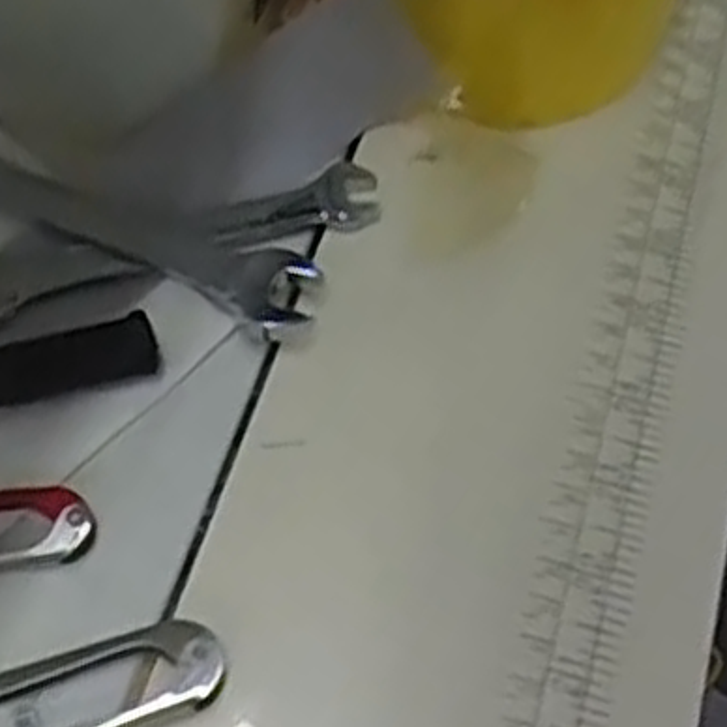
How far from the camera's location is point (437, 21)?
14.70 inches

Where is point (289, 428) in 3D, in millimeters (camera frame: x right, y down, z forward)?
(-19, 16, 332)

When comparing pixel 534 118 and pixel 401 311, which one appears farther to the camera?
pixel 534 118

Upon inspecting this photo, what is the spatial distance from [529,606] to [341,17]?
6.53 inches

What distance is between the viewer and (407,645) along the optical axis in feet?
1.004

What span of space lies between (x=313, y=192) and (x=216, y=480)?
8.9 centimetres

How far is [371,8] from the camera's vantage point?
35.8cm

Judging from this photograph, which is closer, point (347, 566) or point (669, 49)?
point (347, 566)

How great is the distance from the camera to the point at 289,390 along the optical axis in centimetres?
33.6

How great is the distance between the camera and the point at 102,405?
1.082ft

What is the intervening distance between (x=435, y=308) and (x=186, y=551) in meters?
0.093

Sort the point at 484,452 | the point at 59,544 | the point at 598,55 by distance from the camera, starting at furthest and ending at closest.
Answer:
the point at 598,55 → the point at 484,452 → the point at 59,544

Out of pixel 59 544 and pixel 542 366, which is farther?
pixel 542 366

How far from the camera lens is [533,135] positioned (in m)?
0.385

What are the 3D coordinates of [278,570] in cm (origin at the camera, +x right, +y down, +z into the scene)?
(-2.0, 4.9, 31.1)

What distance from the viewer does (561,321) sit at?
355 mm

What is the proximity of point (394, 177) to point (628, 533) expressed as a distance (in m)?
0.119

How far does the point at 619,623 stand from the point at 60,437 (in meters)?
0.142

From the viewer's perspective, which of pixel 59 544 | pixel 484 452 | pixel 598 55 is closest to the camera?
pixel 59 544

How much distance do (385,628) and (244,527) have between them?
0.042 meters

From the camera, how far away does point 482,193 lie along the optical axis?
1.229 feet

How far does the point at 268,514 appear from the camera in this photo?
32.0 centimetres

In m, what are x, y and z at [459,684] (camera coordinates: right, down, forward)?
(0.022, 0.073, 0.303)
